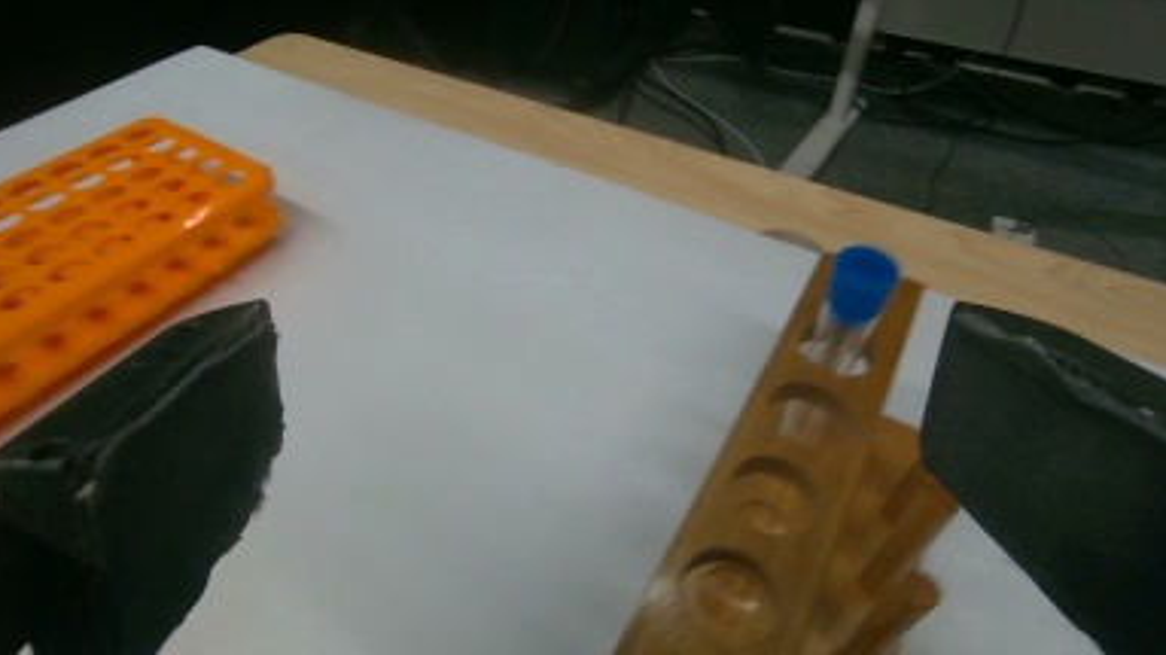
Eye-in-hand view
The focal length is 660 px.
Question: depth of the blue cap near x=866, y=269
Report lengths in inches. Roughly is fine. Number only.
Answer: 7

